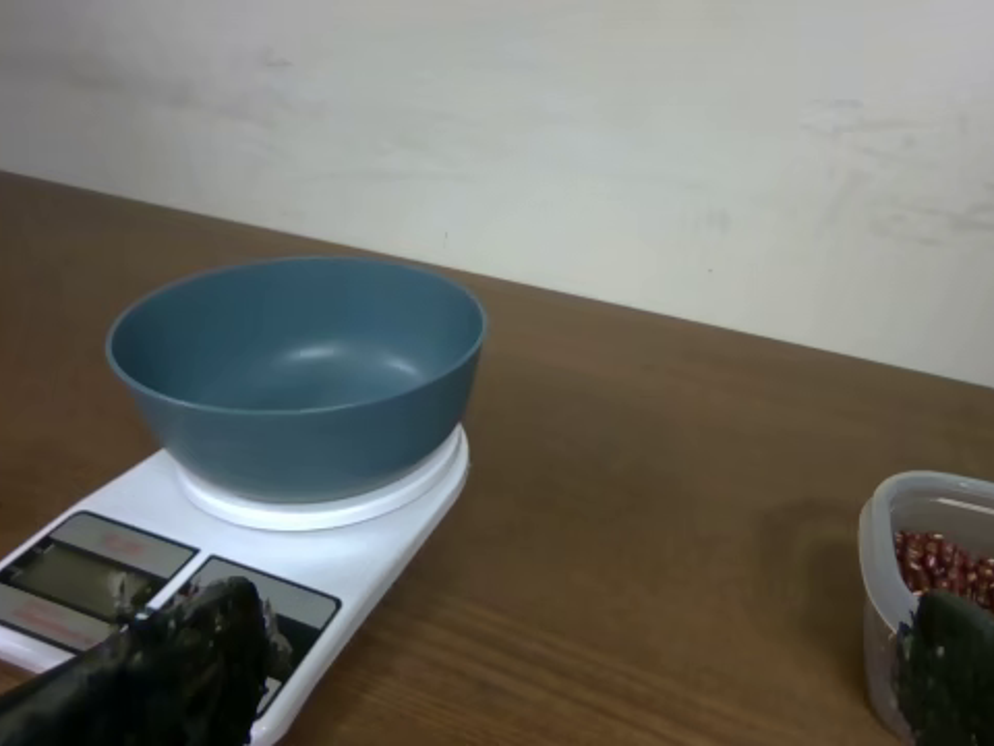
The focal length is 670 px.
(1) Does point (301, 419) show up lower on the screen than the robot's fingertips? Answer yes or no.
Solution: No.
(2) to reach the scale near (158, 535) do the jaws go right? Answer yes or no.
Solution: No.
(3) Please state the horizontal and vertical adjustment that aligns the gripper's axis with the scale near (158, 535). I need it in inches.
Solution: Move 7.8 inches to the left and 4.8 inches down.
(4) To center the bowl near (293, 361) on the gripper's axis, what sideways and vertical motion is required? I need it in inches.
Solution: To line the gripper up with the bowl near (293, 361) in its own frame, it should move 7.0 inches to the left and 3.4 inches down.
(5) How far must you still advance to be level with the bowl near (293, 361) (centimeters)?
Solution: Around 28.7 centimeters to go.
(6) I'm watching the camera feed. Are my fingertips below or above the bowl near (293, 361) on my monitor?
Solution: The fingertips appear below the bowl near (293, 361) in the image.
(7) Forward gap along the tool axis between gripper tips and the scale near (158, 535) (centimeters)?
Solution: Approx. 17.1 centimeters.
